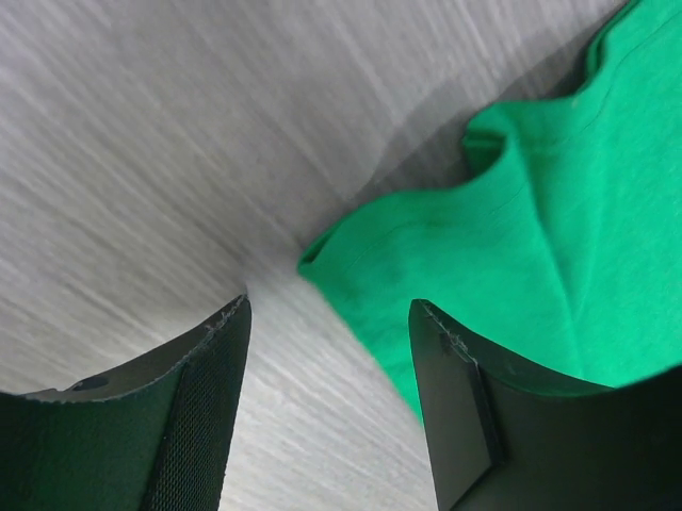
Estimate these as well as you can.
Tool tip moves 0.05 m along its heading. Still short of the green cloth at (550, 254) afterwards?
no
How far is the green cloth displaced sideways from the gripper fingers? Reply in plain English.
Roughly 0.085 m to the right.
